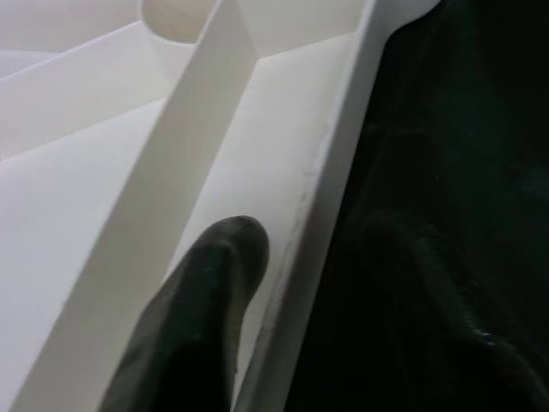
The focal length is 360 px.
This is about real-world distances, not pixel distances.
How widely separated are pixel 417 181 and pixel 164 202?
0.093 metres

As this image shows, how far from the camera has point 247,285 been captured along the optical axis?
0.265 ft

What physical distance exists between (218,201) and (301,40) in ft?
0.296

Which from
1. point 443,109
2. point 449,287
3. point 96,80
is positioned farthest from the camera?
point 96,80

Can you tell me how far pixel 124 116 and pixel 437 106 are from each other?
0.556 feet

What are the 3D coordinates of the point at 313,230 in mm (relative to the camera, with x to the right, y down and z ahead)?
(10, 6, 89)

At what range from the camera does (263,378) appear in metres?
0.073

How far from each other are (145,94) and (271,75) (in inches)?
2.89

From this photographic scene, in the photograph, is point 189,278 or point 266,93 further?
point 266,93

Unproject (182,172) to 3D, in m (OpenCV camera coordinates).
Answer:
(-0.037, -0.014, 0.146)

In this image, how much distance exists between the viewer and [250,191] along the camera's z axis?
14.6 cm

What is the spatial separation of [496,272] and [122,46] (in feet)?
0.609

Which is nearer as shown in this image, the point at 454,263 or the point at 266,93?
the point at 454,263

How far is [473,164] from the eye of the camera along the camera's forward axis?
0.119 meters

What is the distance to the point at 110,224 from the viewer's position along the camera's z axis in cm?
11.4

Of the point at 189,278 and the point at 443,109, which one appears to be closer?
the point at 189,278

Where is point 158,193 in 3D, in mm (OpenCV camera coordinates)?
(-43, -5, 133)

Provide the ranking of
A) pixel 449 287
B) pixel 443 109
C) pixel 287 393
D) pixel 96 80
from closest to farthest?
pixel 449 287, pixel 287 393, pixel 443 109, pixel 96 80

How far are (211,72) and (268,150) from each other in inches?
1.70

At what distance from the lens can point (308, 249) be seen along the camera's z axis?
8.7 cm

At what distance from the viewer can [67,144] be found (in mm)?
223

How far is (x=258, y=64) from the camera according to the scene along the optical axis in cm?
18.8

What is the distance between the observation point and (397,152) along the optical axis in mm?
134
